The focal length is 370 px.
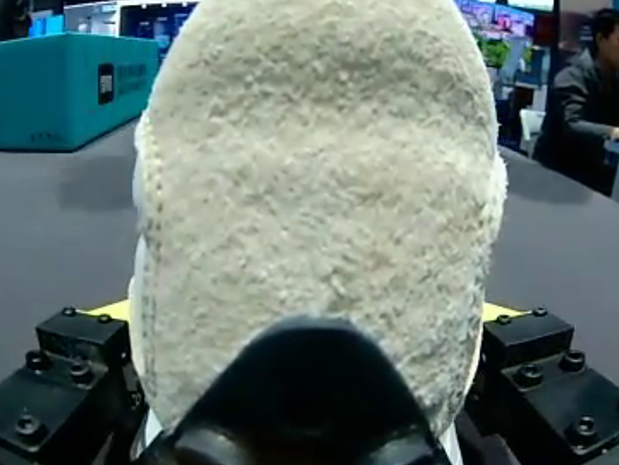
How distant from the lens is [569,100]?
107.4 cm

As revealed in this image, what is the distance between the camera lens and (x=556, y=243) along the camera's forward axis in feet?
0.723

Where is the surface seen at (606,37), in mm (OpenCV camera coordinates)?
(1191, -704, 924)

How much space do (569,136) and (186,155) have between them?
1429mm

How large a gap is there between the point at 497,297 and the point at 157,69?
705 mm

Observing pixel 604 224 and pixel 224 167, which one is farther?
pixel 604 224

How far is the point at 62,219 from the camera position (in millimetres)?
218

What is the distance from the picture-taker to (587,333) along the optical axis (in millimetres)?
136

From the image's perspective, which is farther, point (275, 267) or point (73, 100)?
point (73, 100)

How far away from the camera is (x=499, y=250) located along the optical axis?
0.708 ft

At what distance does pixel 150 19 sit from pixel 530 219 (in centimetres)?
540.1

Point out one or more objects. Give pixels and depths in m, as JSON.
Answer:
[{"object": "shoe", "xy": [324, 148], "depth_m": 0.052}]

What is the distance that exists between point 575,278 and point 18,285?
12.40 inches

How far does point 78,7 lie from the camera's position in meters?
3.781

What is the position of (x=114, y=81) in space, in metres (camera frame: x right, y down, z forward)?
(-0.289, -0.206, 0.443)

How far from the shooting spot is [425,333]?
5.5 centimetres

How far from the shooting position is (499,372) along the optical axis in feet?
0.226

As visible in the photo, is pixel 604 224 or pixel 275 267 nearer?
pixel 275 267
